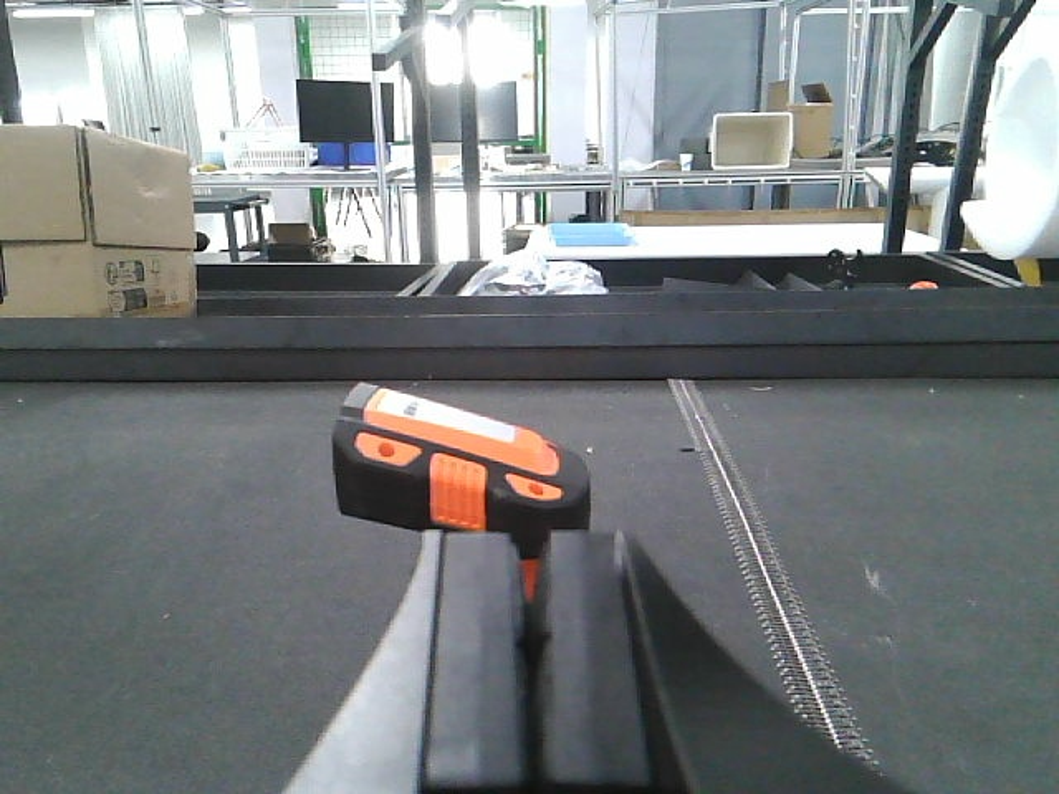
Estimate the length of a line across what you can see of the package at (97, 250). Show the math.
Physical size: about 21.6 cm
Edges: (97, 131), (97, 315)
Size in pixels = 315 - 131 = 184 px
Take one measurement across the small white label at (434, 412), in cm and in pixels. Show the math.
Physical size: about 5.4 cm
Edges: (381, 400), (515, 432)
Size in pixels = sqrt((515 - 381)^2 + (432 - 400)^2) = 138 px
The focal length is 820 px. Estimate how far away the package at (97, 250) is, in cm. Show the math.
Depth = focal length * physical size / size in pixels = 820 * 21.6 / 184 = 96.3 cm
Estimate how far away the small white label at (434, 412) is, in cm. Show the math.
Depth = focal length * physical size / size in pixels = 820 * 5.4 / 138 = 32.1 cm
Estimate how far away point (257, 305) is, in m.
1.214
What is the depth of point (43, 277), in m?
0.957
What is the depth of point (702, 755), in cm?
7.3
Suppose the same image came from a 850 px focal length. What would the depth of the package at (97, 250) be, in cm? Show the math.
Depth = focal length * physical size / size in pixels = 850 * 21.6 / 184 = 99.8 cm
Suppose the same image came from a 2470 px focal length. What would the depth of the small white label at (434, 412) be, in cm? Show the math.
Depth = focal length * physical size / size in pixels = 2470 * 5.4 / 138 = 96.7 cm
